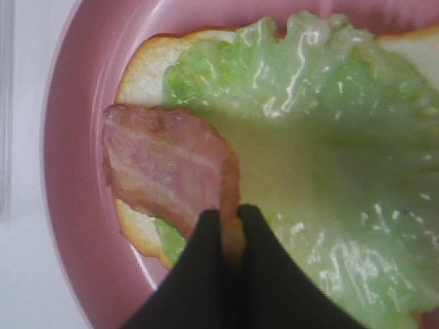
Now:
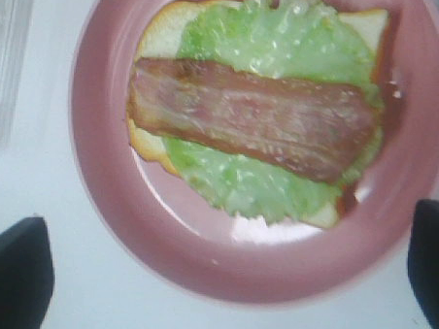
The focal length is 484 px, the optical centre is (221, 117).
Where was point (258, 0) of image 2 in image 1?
[258, 28]
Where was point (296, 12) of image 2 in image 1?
[313, 41]
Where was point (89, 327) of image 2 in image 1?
out of view
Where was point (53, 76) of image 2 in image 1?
hidden
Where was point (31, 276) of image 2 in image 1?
on the gripper
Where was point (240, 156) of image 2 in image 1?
hidden
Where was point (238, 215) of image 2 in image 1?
hidden
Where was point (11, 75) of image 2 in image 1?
[1, 137]
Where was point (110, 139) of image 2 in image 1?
[99, 222]
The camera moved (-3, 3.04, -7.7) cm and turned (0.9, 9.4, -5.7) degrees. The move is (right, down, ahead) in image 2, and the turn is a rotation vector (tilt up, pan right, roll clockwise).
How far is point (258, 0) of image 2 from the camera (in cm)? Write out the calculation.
Match in image 1: (258, 28)
Lens distortion: small
Without the rotation = (258, 28) rotated by (-0.9, -9.4, 5.7) degrees = (187, 36)
Shift in x = 187 - 258 = -71 px
Pixels from centre = 187 - 221 = -34 px
Depth = (focal length * move right - pixels from centre * move ahead) / shift = (484 * (-3) - (-34) * (-7.7)) / (-71) = (-1452 - 261.8) / (-71) = -1713.8 / (-71) = 24.1 cm
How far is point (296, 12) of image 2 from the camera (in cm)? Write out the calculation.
Match in image 1: (313, 41)
Lens distortion: small
Without the rotation = (313, 41) rotated by (-0.9, -9.4, 5.7) degrees = (239, 56)
Shift in x = 239 - 296 = -57 px
Pixels from centre = 239 - 221 = 18 px
Depth = (focal length * move right - pixels from centre * move ahead) / shift = (484 * (-3) - 18 * (-7.7)) / (-57) = (-1452 - (-138.6)) / (-57) = -1313.4 / (-57) = 23.0 cm
